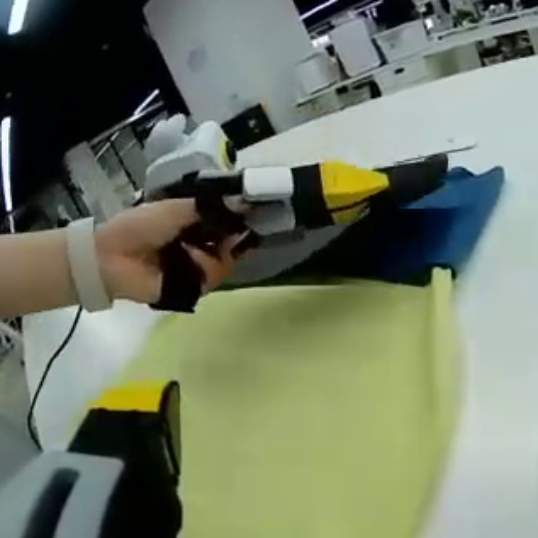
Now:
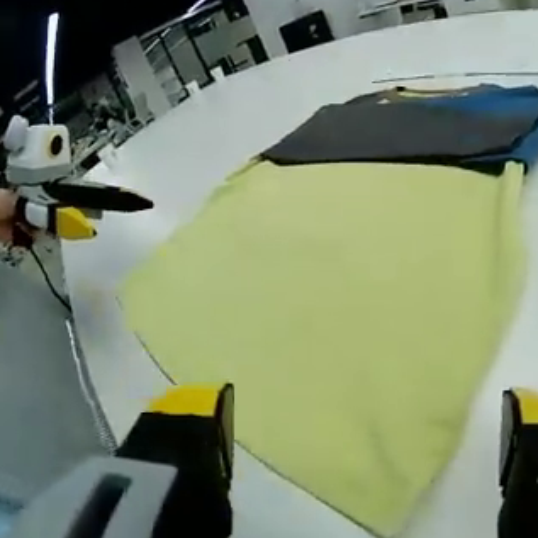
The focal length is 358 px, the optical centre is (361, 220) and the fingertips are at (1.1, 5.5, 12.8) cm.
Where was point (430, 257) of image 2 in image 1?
[361, 390]
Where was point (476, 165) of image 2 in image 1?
[402, 276]
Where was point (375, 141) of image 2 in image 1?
[307, 258]
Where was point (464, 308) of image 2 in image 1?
[399, 443]
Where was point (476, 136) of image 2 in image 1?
[402, 241]
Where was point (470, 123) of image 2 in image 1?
[397, 226]
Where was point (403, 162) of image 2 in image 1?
[332, 281]
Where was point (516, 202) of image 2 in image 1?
[447, 310]
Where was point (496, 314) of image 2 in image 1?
[433, 447]
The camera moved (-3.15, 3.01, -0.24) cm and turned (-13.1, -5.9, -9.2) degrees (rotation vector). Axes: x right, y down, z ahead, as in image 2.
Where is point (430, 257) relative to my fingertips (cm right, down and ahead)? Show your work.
Match in image 1: (361, 390)
Lens distortion: significant, but it mostly cancels in the depth
Without the rotation = (361, 390) rotated by (13.1, 5.9, 9.2) degrees = (378, 299)
Disparity in x = 378 − 430 = -52 px
Pixels from centre = 378 − 361 = 17 px
Depth = (focal length × move right − pixels from centre × move ahead) / disparity = (358 × (-3.15) − 17 × (-0.24)) / (-52) = (-1127.7 − (-4.08)) / (-52) = -1123.62 / (-52) = 21.6 cm
Right of the camera = (x − centre x) × depth / focal length = (430 − 361) × 21.6 / 358 = 4.2 cm
Down from the camera = (y − centre y) × depth / focal length = (257 − 220) × 21.6 / 358 = 2.2 cm
From the fingertips = (right, down, depth) − fingertips = (4.2, 2.2, 21.6) − (1.1, 5.5, 12.8) = (3.1, -3.3, 8.8) cm
Is that point where the fingertips would close? no
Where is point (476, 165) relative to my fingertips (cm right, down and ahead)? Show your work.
Match in image 1: (402, 276)
Lens distortion: too large to triangulate
Estimated depth ≈ 27.0 cm
Right of the camera ≈ 9.0 cm
Down from the camera ≈ -4.3 cm
From the fingertips = (right, down, depth) − fingertips = (9.0, -4.3, 27.0) − (1.1, 5.5, 12.8) = (7.9, -9.8, 14.2) cm
Is that point where the fingertips would close? no
